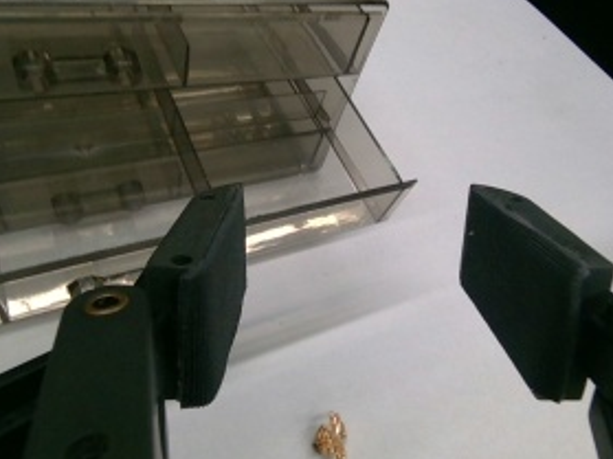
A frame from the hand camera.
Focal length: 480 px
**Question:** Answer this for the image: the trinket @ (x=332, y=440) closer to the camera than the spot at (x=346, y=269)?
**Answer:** yes

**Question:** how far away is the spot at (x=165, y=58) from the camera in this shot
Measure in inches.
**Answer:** 6.5 in

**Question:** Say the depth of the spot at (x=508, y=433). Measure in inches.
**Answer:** 8.2 in

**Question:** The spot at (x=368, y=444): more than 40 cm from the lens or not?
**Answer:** no

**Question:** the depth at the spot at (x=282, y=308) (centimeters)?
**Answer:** 21.3 cm

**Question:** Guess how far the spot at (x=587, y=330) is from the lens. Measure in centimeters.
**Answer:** 7.5 cm

